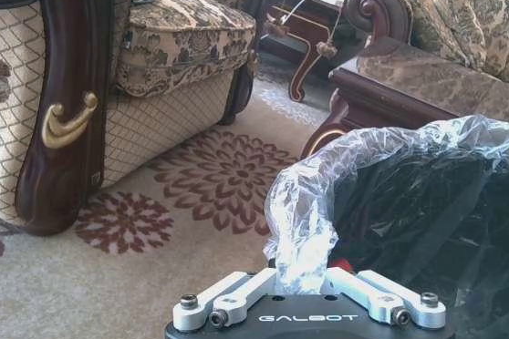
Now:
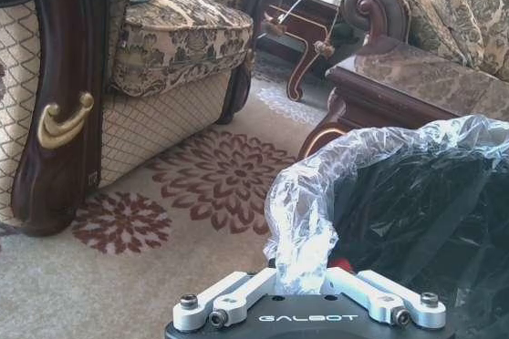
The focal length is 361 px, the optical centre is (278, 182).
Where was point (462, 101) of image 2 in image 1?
[464, 102]
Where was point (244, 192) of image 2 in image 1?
[245, 193]
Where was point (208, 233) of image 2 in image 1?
[210, 233]
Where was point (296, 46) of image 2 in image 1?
[298, 47]
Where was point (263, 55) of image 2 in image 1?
[265, 55]
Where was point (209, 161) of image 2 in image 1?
[211, 162]
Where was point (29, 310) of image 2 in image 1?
[32, 309]
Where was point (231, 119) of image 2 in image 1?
[233, 120]
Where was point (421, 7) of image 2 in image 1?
[424, 8]
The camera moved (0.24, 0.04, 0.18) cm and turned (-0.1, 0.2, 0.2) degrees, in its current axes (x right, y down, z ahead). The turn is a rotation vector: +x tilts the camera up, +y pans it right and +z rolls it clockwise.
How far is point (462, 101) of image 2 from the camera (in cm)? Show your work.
Same point in image 1: (464, 102)
Lens distortion: small
With the camera's turn undone = (464, 102) rotated by (0.1, -0.2, -0.2) degrees = (462, 101)
Parallax in x = 462 - 462 = 0 px, too small to triangulate
Depth by eye: about 61.4 cm
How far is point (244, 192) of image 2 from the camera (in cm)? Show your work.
Same point in image 1: (245, 193)
Lens distortion: small
With the camera's turn undone = (245, 193) rotated by (0.1, -0.2, -0.2) degrees = (244, 192)
Parallax in x = 244 - 244 = 0 px, too small to triangulate
Depth by eye: about 108.2 cm
